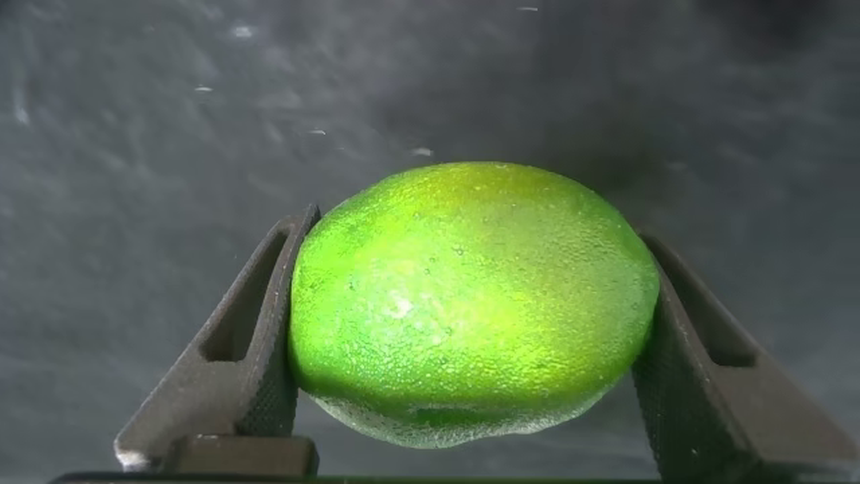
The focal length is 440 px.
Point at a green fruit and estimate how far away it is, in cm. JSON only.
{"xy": [476, 287], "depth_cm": 7.5}
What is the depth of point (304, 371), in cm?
8.6
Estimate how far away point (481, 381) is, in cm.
7.5
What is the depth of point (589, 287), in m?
0.079
